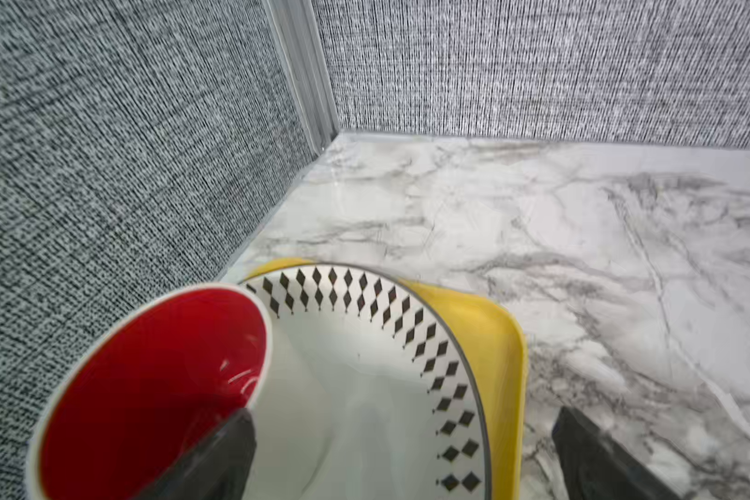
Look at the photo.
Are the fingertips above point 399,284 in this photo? No.
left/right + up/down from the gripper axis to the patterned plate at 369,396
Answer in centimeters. It's 1.8 centimeters left and 6.5 centimeters down in the gripper's frame.
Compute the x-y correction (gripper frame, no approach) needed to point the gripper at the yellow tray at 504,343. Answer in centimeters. To center the yellow tray at 504,343 on the tool axis, the gripper moves 6.6 centimeters right and 5.3 centimeters down.
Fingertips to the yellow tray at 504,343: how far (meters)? The gap is 0.122 meters.
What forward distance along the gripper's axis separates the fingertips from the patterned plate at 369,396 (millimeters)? About 61 millimeters, forward only.
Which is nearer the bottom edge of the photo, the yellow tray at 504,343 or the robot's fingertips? The robot's fingertips are nearer the bottom of the photo than the yellow tray at 504,343.
